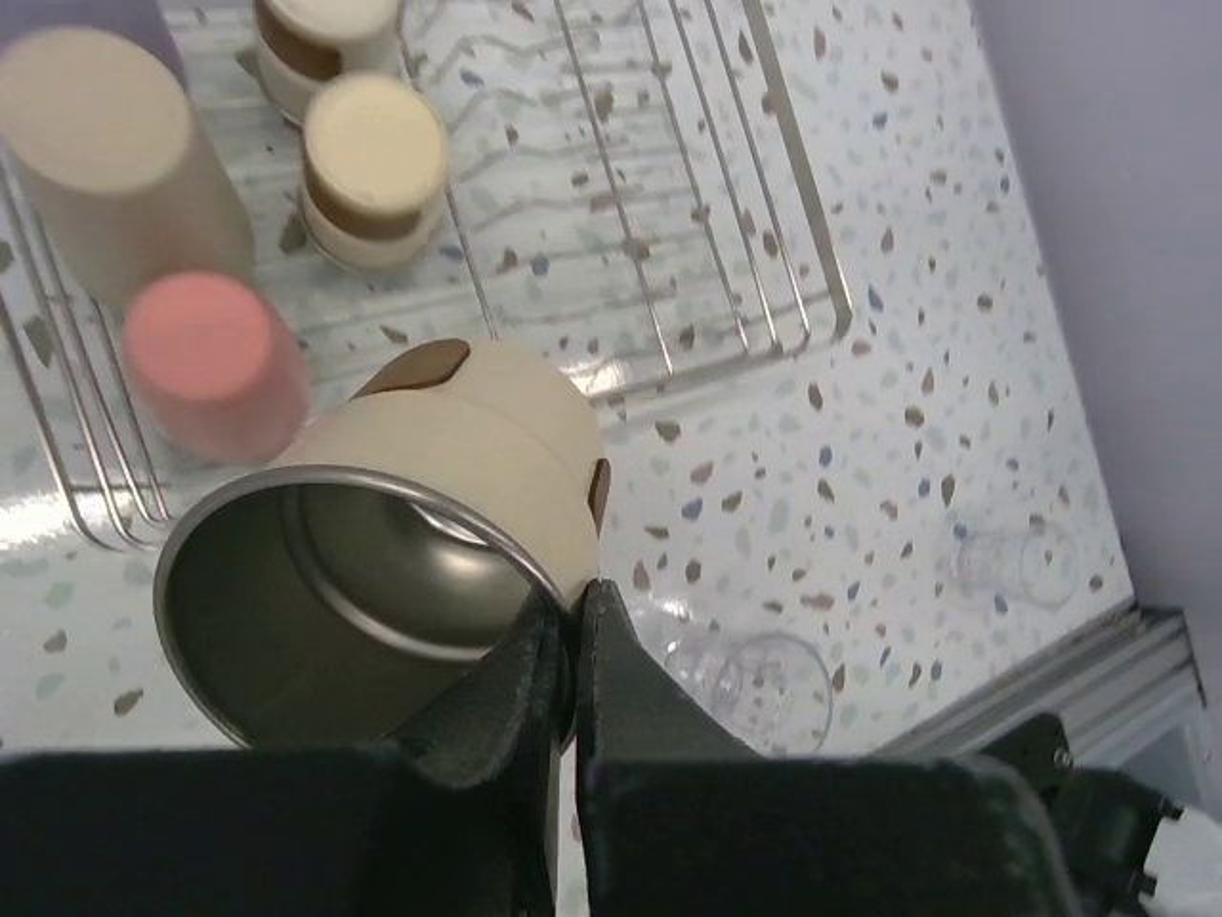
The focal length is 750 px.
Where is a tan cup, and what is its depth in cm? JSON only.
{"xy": [121, 172], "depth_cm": 26.2}
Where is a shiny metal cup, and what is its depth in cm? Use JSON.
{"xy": [346, 577], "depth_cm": 17.6}
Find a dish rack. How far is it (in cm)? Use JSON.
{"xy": [634, 230], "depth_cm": 51.6}
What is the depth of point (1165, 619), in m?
0.703
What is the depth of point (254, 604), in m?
0.156
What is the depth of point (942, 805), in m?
0.032
